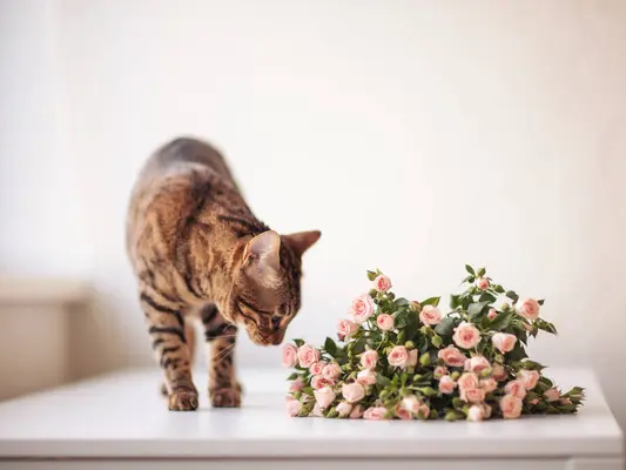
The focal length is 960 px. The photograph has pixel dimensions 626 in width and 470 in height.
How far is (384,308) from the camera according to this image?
143 cm

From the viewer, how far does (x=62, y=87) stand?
227 centimetres

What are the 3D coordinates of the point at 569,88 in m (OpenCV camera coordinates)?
(0.56, -0.32, 2.12)

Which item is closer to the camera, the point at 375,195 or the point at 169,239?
the point at 169,239

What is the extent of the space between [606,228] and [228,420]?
1094 millimetres

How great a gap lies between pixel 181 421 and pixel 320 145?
0.99 meters

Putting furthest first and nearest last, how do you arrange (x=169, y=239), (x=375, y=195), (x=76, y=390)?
(x=375, y=195) > (x=76, y=390) > (x=169, y=239)

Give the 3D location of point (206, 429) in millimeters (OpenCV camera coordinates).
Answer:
(-140, 254, 1258)

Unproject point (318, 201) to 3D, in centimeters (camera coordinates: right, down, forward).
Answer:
(1, -8, 220)

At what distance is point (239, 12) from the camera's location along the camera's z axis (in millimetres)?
2237

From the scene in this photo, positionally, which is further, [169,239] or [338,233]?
[338,233]

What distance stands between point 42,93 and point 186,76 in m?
0.34

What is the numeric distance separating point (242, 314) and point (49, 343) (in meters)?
0.87

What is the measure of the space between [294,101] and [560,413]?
110cm

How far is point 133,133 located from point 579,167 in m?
1.02

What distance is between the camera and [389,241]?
2.17m

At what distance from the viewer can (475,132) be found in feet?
7.05

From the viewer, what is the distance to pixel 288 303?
1.41 meters

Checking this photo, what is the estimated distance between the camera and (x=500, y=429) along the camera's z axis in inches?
47.5

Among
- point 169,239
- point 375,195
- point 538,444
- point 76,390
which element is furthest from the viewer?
point 375,195

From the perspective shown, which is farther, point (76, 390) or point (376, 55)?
point (376, 55)

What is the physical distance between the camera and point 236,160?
224 centimetres

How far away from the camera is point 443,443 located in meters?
1.14
